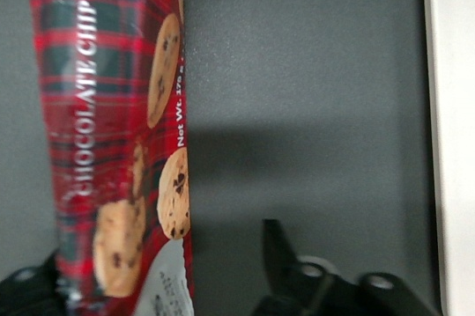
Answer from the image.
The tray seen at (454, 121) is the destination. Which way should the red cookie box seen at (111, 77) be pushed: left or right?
right
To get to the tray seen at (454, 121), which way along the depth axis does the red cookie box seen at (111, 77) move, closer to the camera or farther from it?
farther
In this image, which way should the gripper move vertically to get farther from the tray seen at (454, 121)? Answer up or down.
down
